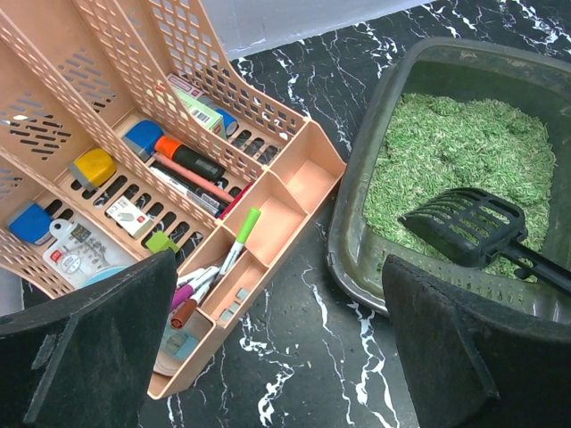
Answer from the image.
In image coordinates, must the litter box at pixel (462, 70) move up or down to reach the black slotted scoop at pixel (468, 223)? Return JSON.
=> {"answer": "down"}
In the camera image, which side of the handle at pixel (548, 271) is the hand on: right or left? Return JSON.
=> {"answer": "left"}
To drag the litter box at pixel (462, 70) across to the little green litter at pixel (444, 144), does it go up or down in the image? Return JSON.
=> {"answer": "down"}
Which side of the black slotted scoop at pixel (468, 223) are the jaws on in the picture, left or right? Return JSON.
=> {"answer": "left"}
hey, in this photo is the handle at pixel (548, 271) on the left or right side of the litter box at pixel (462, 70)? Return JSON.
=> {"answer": "right"}
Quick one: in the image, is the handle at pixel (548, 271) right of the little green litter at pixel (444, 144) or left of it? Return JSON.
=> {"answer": "right"}
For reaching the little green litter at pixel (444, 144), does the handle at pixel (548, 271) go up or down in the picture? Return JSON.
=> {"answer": "up"}
